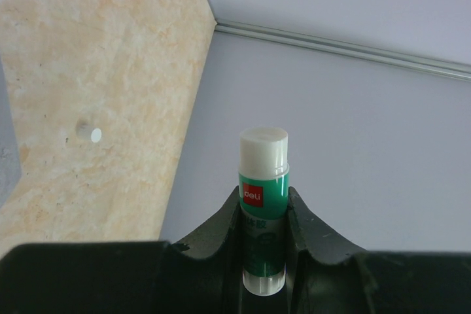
**Please work out how wide the glue stick is. (Unit: cm)**
1.7 cm

